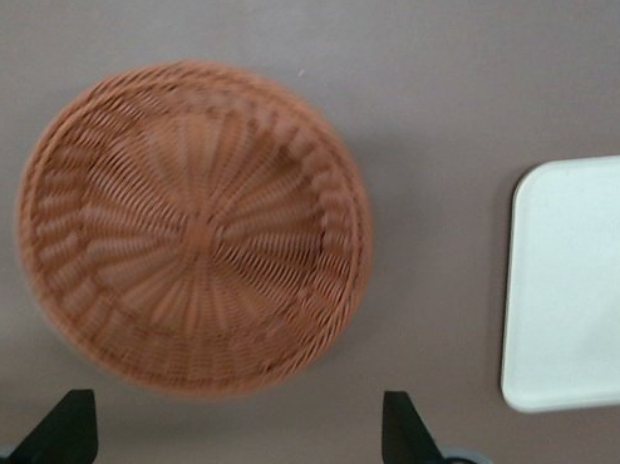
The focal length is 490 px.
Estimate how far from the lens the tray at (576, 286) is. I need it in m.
0.497 metres
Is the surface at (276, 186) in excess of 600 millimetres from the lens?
no
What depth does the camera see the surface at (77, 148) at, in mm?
390 millimetres
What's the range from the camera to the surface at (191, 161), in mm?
424 millimetres
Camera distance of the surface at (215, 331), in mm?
470 millimetres
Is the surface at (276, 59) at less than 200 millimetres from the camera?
no
